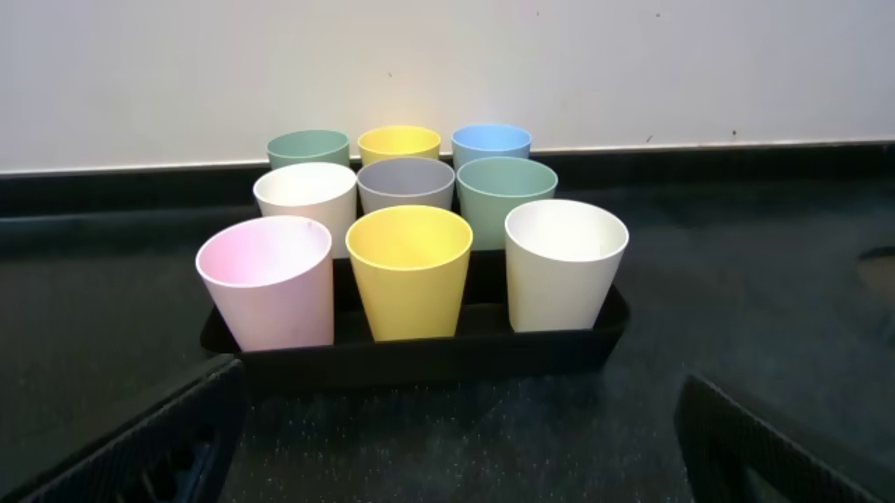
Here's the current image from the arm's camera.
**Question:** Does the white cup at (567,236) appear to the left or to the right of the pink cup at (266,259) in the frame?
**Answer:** right

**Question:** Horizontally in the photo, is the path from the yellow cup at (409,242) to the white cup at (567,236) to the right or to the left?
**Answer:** right

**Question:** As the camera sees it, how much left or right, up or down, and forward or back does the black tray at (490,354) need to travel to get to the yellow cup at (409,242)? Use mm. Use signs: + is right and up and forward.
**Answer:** -51, 69, 26

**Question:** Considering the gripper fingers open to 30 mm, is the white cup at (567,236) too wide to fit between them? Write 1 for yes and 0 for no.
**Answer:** 1

